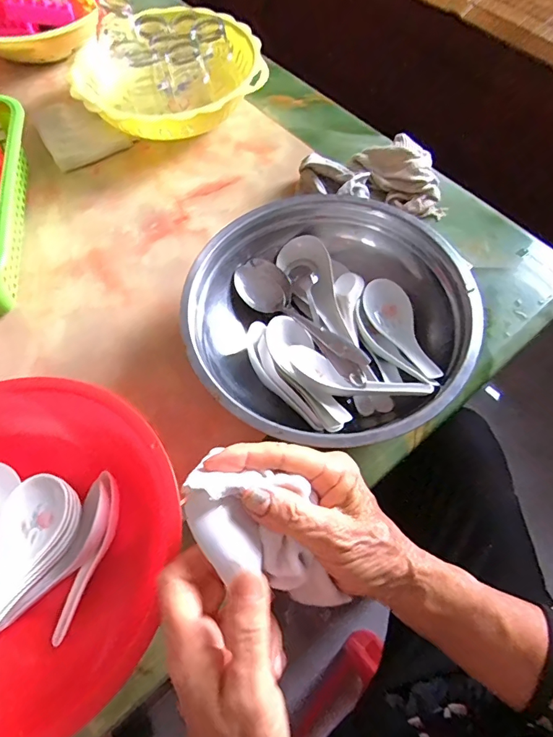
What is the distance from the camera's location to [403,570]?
0.26m

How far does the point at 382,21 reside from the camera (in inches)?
39.48

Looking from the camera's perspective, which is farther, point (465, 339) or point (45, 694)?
point (465, 339)

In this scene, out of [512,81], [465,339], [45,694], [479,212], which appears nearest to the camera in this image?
[45,694]

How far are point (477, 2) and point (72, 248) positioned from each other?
87.5 cm

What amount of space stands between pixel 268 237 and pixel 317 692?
0.64 metres

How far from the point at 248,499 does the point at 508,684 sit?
216mm

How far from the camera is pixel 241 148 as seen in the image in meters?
0.60

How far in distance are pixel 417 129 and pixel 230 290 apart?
3.266 feet

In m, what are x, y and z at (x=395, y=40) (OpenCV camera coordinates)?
(0.270, -0.744, 1.016)

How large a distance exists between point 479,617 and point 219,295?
33.9 centimetres

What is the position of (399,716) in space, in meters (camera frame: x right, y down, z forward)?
(0.098, 0.278, 0.358)

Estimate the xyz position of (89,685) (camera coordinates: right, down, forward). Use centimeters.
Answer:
(-13.0, 22.0, 31.2)

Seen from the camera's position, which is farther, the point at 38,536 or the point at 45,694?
the point at 38,536

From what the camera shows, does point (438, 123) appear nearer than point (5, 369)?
No

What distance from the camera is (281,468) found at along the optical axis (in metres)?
0.26

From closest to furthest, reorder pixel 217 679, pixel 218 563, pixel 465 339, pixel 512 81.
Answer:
pixel 217 679 < pixel 218 563 < pixel 465 339 < pixel 512 81

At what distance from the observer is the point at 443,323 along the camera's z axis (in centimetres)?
42.3

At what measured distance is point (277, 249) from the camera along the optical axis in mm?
484

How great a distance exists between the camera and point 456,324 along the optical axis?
0.41 meters

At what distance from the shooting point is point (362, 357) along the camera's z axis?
1.334ft

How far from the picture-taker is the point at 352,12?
1047 mm

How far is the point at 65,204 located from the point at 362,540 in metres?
0.53
